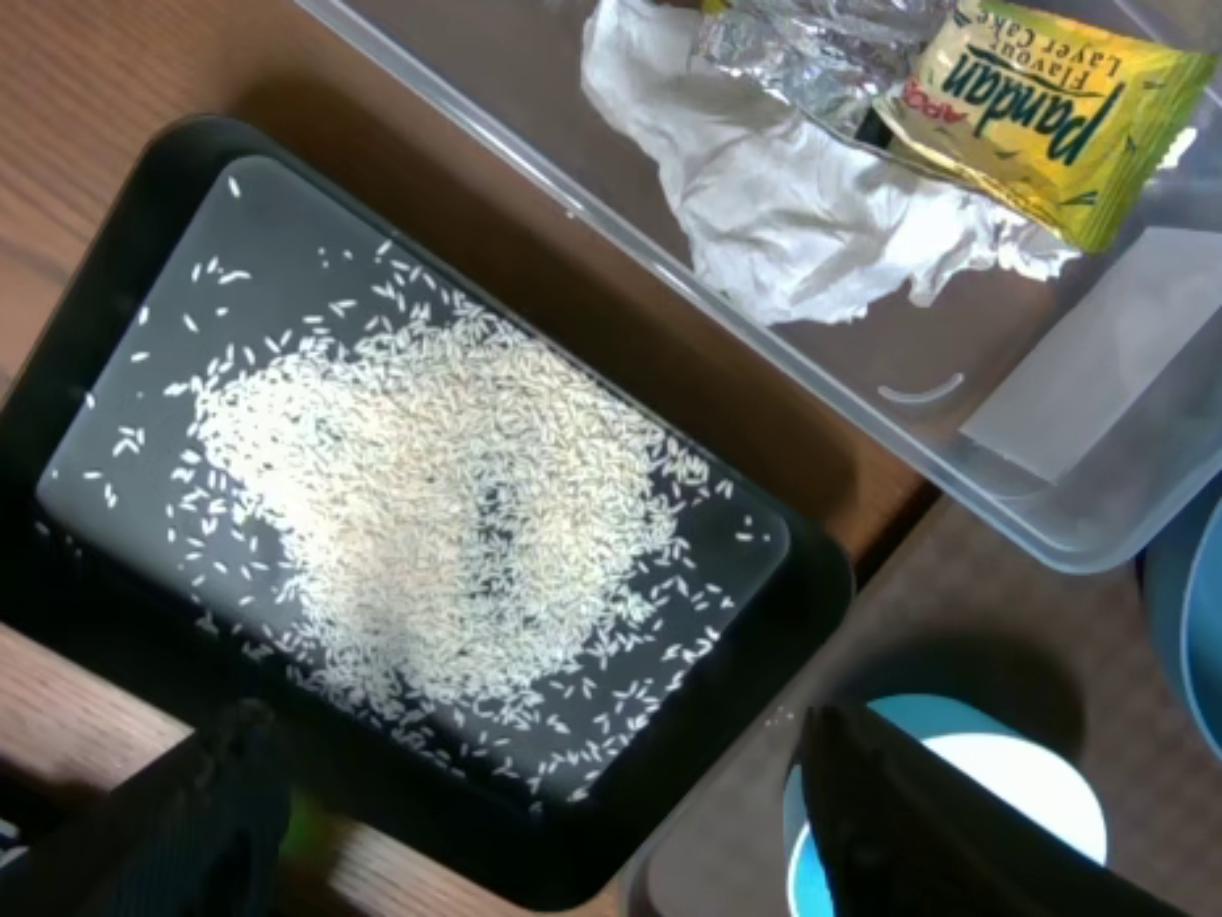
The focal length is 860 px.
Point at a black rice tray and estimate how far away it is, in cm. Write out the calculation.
Position in the image: (114, 545)
Edge pixels: (51, 323), (695, 778)
Size in the image = sqrt((695 - 51)**2 + (778 - 323)**2) = 789 px
True size ~ 28.2 cm
Distance from the camera = focal length * true size / size in the image = 860 * 28.2 / 789 = 30.7 cm
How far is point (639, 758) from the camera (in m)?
0.351
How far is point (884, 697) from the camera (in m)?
0.347
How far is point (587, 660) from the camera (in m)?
0.340
